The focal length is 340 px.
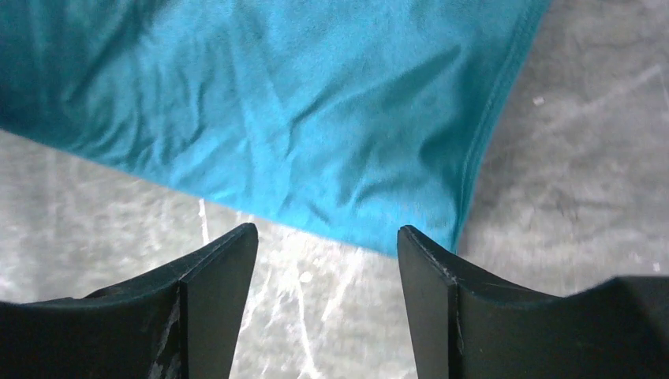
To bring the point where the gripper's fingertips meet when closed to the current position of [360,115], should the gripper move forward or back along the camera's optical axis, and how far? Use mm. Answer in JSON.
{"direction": "forward", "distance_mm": 44}

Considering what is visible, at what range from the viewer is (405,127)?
0.610 feet

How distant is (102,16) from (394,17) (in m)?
0.213

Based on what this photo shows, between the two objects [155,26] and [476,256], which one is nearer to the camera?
[476,256]

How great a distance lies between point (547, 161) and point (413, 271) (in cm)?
10.2

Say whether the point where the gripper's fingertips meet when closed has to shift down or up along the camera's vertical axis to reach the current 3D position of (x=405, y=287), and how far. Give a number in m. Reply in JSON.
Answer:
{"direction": "down", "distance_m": 0.018}

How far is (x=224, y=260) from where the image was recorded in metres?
0.108

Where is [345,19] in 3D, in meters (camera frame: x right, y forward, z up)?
(0.002, 0.185, 0.091)

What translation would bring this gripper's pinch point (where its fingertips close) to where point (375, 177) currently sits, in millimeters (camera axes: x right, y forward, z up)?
(26, 49, 25)

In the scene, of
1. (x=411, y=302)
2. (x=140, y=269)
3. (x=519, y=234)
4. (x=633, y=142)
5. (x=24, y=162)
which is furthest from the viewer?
(x=24, y=162)

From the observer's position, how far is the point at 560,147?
0.534 ft

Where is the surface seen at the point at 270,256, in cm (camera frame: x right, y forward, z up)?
(-5.0, 24.1, -4.8)

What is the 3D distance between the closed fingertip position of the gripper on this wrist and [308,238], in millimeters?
80

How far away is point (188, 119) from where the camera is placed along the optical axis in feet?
0.781

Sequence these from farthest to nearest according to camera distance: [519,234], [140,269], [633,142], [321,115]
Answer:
[140,269]
[321,115]
[519,234]
[633,142]

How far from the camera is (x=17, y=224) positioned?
351 mm

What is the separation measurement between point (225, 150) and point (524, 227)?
189mm

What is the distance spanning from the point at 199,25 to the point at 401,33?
0.433ft

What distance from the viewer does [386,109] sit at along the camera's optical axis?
18.8 cm

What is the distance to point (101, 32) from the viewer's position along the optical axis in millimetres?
247

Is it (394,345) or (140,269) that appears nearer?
(394,345)

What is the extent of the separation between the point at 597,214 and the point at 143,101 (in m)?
0.291

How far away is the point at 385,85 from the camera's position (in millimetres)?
185

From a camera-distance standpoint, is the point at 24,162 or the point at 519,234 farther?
the point at 24,162

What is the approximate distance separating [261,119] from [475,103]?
12.7cm

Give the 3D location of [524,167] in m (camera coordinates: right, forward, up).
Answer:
(0.092, 0.170, 0.010)

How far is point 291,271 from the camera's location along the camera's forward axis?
0.780ft
